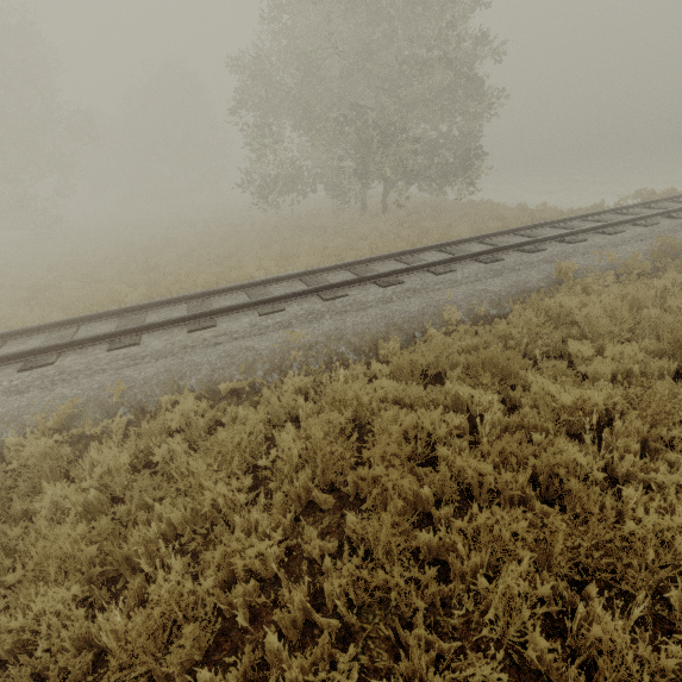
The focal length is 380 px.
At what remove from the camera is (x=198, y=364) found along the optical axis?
6.36 m

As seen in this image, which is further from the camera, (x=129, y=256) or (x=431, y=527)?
(x=129, y=256)

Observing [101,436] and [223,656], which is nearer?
[223,656]

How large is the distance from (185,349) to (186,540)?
3717 millimetres

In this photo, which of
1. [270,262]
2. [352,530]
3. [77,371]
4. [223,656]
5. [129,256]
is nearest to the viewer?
[223,656]

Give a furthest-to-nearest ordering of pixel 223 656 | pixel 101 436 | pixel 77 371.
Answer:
1. pixel 77 371
2. pixel 101 436
3. pixel 223 656

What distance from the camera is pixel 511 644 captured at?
111 inches

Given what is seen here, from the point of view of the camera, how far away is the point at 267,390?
221 inches

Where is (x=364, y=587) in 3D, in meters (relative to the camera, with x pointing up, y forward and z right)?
(-1.98, 3.08, 0.19)

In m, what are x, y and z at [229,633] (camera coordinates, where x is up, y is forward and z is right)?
(-2.36, 3.09, -0.90)

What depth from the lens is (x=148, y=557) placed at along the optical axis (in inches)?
142

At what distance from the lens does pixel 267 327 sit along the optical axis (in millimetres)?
7330

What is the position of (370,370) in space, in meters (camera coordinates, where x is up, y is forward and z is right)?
(-0.47, 6.07, 0.47)

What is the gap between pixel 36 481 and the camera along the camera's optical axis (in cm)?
451

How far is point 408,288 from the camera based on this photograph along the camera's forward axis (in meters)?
8.35

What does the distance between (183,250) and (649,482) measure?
18096mm

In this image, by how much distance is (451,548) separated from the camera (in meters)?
3.37

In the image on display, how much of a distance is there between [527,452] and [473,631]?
1724 millimetres

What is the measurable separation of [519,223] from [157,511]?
47.6ft

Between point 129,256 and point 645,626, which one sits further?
point 129,256

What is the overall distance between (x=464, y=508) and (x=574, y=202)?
2322 centimetres
